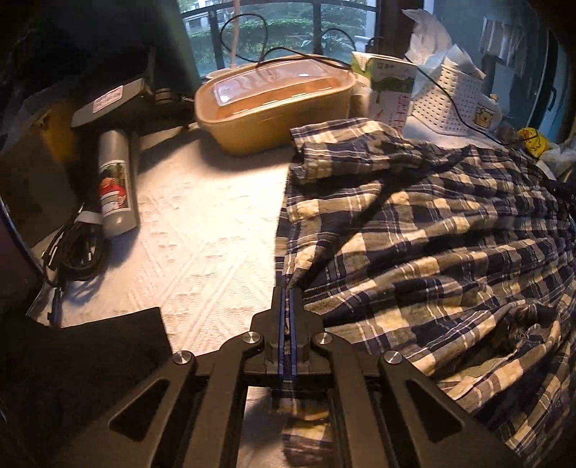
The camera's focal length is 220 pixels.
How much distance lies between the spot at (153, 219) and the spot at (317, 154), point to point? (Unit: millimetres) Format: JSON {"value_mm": 149}
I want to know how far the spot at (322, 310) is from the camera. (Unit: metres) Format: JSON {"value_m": 0.116}
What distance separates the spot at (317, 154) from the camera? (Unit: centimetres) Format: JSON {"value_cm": 15.7}
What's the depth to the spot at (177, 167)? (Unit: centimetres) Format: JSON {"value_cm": 21.2}
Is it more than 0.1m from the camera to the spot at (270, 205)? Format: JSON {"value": true}
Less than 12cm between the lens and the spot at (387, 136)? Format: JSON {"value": false}
